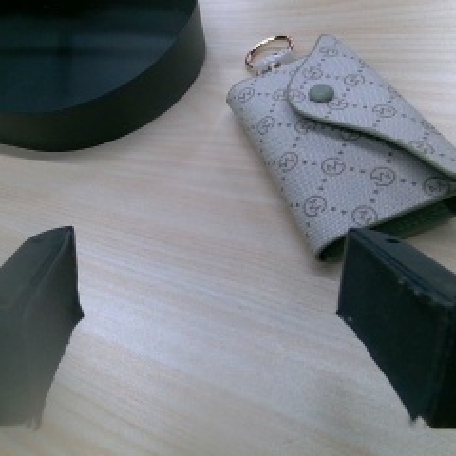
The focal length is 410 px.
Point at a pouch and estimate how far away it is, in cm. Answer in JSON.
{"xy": [348, 143], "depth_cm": 16.3}
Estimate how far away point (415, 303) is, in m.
0.071
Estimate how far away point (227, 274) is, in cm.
17.0
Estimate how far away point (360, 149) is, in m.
0.160
